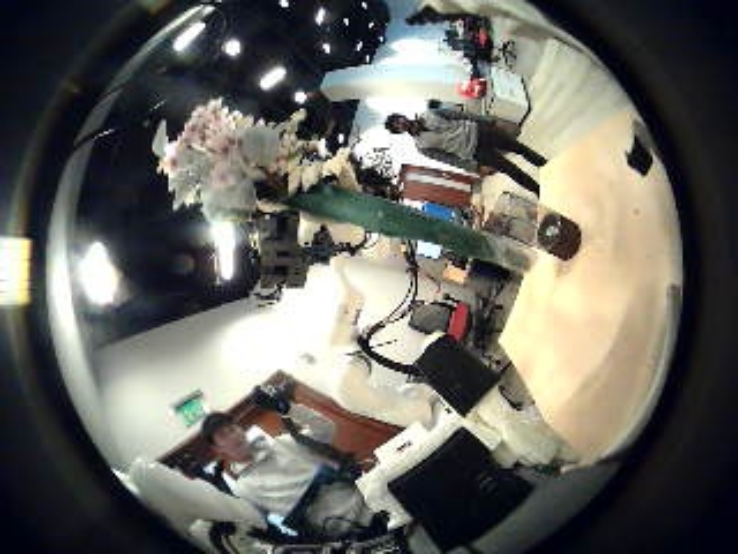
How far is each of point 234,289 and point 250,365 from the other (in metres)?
1.750

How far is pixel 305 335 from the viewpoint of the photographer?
2159mm

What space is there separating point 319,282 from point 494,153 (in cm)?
280.3

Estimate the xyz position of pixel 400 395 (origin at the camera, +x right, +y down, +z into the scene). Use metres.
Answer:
(0.097, 0.327, 0.398)

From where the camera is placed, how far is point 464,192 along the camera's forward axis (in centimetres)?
334.5

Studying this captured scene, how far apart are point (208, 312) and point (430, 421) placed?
312.9 cm

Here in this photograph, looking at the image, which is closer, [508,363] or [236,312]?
[508,363]

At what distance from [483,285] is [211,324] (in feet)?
12.872

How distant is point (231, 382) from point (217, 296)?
1762 millimetres

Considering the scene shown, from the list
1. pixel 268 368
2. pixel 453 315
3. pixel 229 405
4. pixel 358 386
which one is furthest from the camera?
pixel 453 315

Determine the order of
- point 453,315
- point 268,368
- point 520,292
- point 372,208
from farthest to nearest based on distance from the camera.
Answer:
point 453,315, point 268,368, point 520,292, point 372,208

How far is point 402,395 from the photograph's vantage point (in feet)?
1.310

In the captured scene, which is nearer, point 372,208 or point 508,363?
point 372,208

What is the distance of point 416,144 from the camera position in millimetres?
1257

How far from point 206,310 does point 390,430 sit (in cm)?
304.5

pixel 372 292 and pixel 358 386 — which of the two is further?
pixel 372 292

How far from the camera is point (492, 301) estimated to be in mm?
1913

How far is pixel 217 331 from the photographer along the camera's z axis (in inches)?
71.54

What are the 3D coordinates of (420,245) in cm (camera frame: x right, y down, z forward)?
(71.8, -34.2, 211.5)

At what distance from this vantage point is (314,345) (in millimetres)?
2049

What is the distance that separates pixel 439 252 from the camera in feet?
6.702

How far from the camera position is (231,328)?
1.946m

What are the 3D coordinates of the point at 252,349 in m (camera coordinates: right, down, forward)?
(-1.317, 0.908, 1.738)
